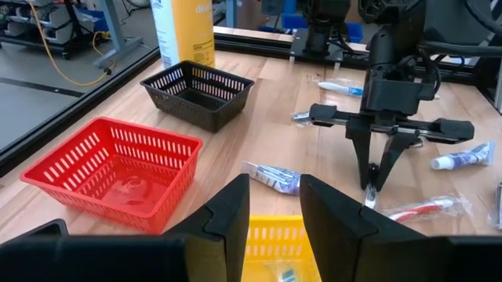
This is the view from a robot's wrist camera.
distance camera to the black basket at (199, 93) ... 483 millimetres
estimated width of the black basket at (199, 93) ... 157 millimetres
the white toothpaste tube at (279, 178) camera distance ... 312 millimetres
